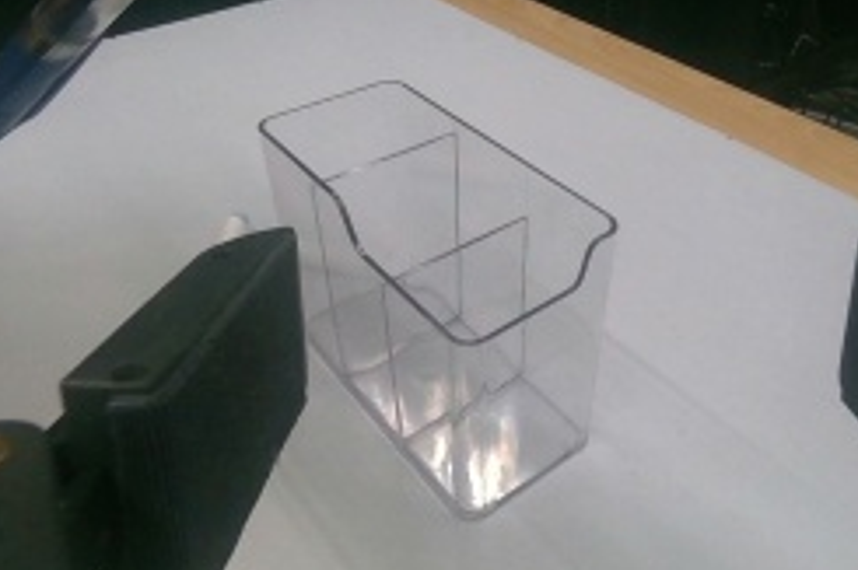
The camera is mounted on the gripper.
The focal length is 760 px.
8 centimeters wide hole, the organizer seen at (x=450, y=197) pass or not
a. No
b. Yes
a. No
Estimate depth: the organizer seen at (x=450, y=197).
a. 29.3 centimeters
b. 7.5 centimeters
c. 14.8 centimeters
a. 29.3 centimeters
